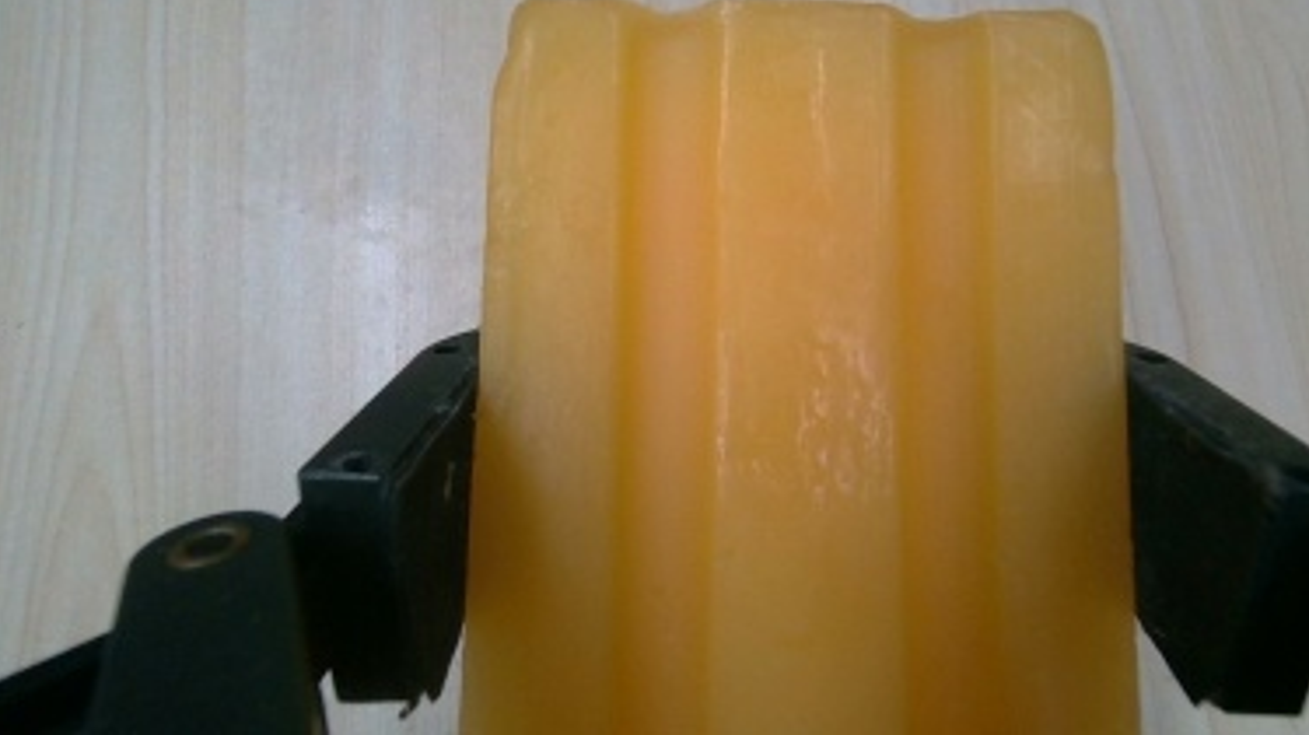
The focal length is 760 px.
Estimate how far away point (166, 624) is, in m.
0.05
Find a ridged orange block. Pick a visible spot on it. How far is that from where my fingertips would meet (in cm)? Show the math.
Where the fingertips would meet: at (769, 358), depth ≈ 11.2 cm
Ridged orange block: at (799, 470), depth ≈ 7.5 cm
Ahead = object depth - fingertip depth = 7.5 - 11.2 = -3.7 cm
Right of the fingertips ≈ 0.0 cm
Down from the fingertips ≈ 0.9 cm
Distance = √(ahead² + right² + down²) = √((-3.7)² + 0.0² + 0.9²) = 3.8 cm
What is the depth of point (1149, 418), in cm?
7.6
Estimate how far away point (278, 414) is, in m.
0.20
